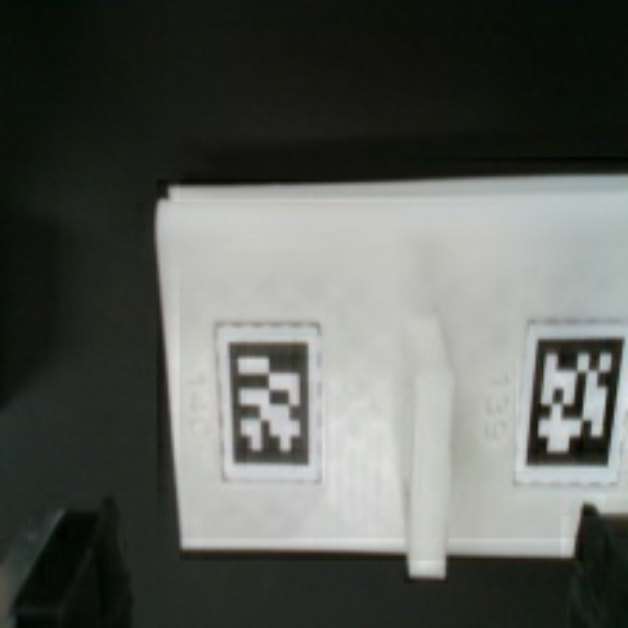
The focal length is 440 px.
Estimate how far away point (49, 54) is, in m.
0.109
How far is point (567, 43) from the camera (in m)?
0.103
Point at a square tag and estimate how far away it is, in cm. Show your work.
Pixel: (270, 377)
Opposite edges: (222, 402), (321, 402)
Size in the image = 321 - 222 = 99 px
Actual size ≈ 2.5 cm
Depth = focal length * actual size / size in the image = 440 * 2.5 / 99 = 11.1 cm
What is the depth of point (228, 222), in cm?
10.4
